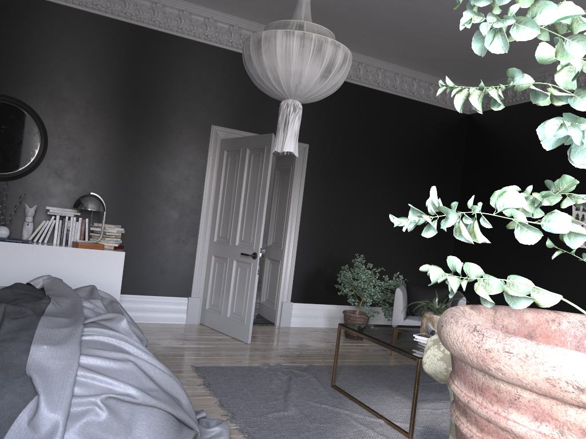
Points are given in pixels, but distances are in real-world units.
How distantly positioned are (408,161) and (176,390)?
19.5 ft

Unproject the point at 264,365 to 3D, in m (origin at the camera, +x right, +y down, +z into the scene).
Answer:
(-0.27, 1.28, 4.77)

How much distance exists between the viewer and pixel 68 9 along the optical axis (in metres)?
5.68

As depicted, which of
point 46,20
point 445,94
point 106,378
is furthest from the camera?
point 445,94

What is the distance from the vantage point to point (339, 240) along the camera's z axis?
23.9 ft

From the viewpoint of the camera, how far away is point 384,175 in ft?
24.8

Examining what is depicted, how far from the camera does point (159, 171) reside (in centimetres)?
618

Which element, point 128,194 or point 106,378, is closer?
point 106,378

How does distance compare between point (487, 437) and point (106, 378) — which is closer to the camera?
point (487, 437)

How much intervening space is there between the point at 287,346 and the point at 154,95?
3.38 metres

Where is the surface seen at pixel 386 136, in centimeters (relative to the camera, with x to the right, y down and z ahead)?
(139, -139, 756)

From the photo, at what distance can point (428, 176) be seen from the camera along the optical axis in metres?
7.93

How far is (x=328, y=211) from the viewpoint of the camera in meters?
7.20

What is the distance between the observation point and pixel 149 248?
618 centimetres

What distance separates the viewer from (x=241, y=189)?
602 centimetres

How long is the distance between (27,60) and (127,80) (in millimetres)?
1049

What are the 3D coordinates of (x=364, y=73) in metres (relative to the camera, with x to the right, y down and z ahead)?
(1.03, -2.25, 7.30)

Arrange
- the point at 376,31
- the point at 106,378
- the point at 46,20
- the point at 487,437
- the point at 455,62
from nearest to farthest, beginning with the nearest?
the point at 487,437
the point at 106,378
the point at 46,20
the point at 376,31
the point at 455,62

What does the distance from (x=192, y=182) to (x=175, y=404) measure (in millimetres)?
4187

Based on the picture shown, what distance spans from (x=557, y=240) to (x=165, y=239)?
16.3ft

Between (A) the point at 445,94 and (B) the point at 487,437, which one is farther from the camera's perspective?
(A) the point at 445,94

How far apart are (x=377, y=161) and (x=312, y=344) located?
2.98m

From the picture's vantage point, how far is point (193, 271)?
21.1 ft
